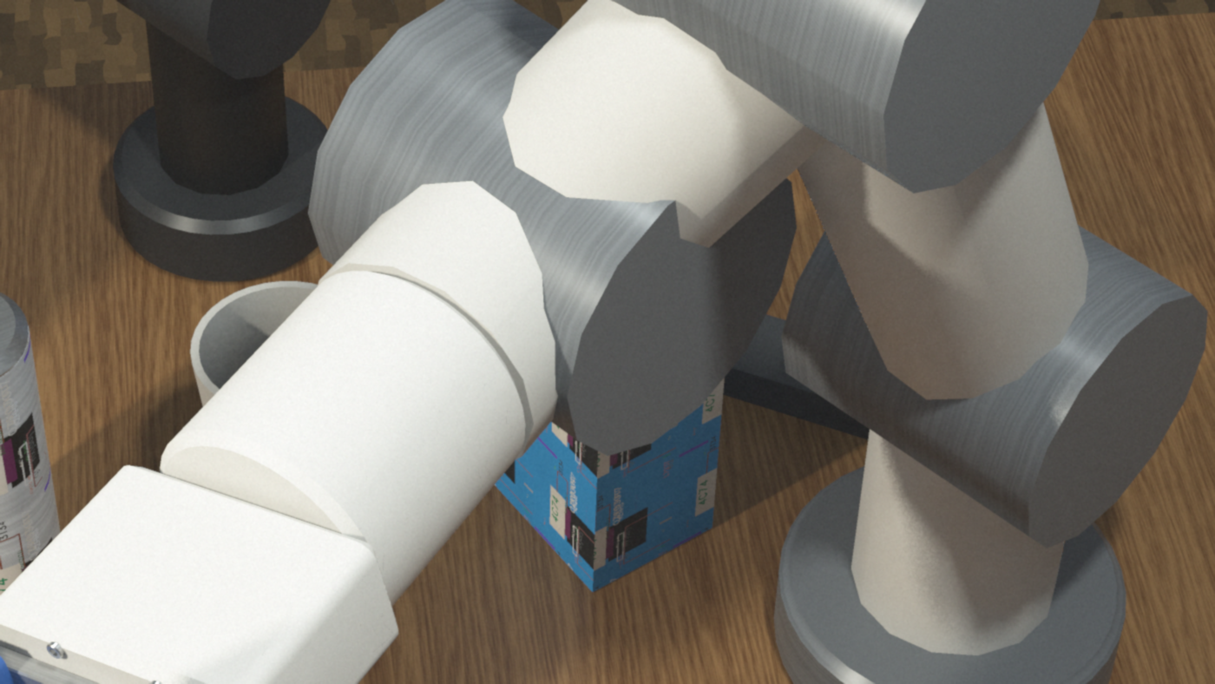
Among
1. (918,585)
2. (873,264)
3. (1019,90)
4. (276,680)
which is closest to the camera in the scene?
(276,680)

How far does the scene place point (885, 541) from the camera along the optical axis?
1.064 metres

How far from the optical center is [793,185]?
1.308 m

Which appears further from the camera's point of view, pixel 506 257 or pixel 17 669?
pixel 506 257

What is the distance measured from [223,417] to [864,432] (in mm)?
459

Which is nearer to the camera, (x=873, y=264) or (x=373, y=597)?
(x=373, y=597)

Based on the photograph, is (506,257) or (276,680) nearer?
(276,680)

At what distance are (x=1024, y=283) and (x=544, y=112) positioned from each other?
173 millimetres

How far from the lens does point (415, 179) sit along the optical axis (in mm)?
856

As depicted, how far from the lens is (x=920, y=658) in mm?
1082

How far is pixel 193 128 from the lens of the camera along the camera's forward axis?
1.217 m

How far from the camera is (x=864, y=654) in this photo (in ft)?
3.554

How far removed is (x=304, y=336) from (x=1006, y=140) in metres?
0.196

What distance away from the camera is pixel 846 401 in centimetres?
101.9

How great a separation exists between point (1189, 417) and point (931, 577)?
0.680 ft

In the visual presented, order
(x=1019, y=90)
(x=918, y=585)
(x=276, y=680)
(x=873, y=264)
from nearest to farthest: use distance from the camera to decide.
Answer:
(x=276, y=680) → (x=1019, y=90) → (x=873, y=264) → (x=918, y=585)

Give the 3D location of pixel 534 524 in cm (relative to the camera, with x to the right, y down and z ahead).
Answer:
(-2.8, 7.1, 116.4)

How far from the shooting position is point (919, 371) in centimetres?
96.6

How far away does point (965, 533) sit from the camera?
1.037 m

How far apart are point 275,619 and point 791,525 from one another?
40.5 cm

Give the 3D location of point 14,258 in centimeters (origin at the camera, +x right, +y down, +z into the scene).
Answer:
(-24.9, -3.5, 126.2)

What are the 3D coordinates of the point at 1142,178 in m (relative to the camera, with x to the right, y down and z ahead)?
(0.234, -0.072, 1.317)

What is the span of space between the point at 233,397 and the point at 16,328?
10.76 inches
